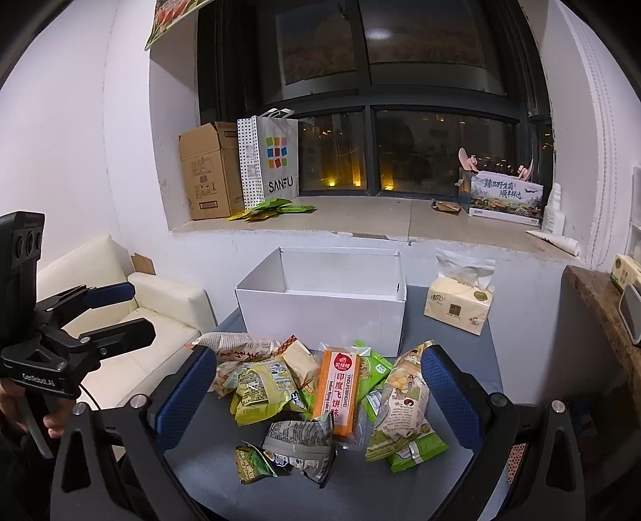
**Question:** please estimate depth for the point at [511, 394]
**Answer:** Close to 60.9 cm.

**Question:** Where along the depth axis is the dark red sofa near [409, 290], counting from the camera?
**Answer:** There isn't a dark red sofa in this view.

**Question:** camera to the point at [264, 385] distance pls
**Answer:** Approximately 27.9 cm.

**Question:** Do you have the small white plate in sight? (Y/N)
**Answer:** N

